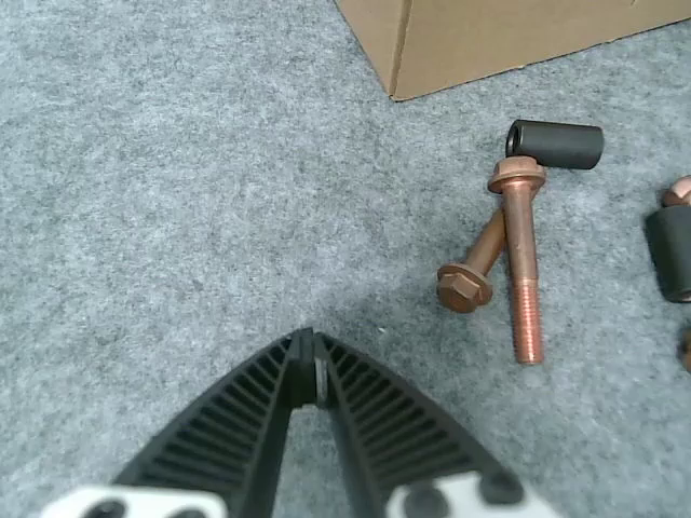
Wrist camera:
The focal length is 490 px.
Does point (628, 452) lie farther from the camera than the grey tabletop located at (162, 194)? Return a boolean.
False

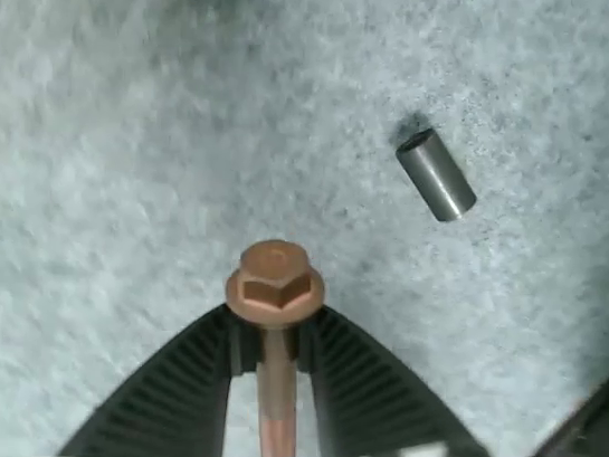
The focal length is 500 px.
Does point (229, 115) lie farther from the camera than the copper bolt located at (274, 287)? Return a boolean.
True

